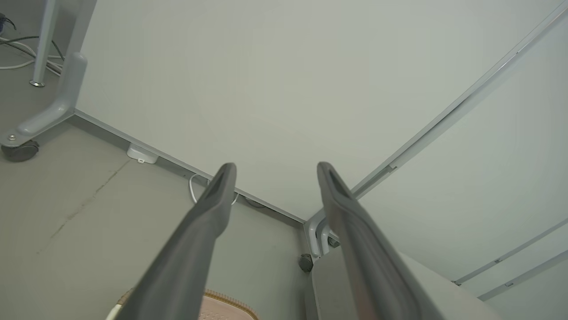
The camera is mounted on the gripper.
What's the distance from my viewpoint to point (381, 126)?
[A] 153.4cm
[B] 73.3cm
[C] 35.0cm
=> [B]
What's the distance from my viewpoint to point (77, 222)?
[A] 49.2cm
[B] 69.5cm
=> [A]
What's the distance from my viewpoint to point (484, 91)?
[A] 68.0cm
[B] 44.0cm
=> [A]
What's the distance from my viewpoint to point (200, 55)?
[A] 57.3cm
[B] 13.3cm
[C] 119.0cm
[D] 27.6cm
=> [A]
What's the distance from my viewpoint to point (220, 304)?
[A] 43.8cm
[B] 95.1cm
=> [A]
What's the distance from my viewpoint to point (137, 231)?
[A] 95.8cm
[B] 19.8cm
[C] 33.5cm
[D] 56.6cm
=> [D]
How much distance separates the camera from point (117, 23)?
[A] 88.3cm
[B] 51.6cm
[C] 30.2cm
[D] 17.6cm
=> [B]
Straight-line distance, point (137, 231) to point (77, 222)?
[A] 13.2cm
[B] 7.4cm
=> [A]
